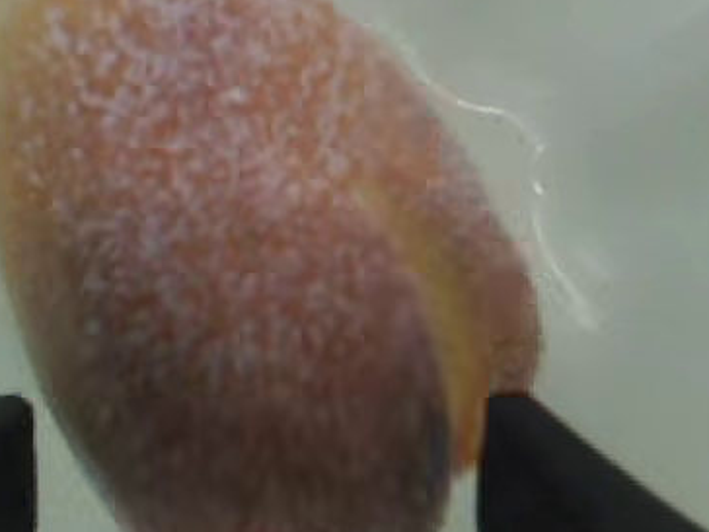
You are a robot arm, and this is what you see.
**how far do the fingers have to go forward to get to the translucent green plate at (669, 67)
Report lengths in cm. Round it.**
Looks like 9 cm.

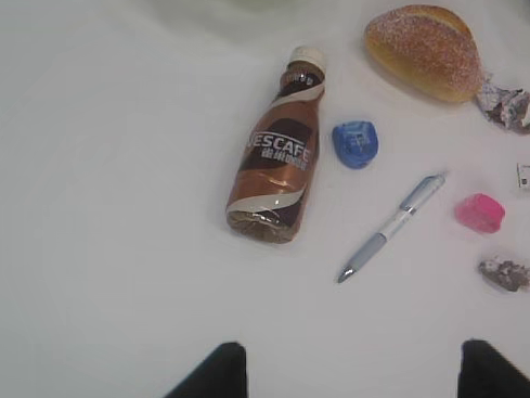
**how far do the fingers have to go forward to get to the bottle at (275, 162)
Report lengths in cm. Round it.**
Looks like 29 cm.

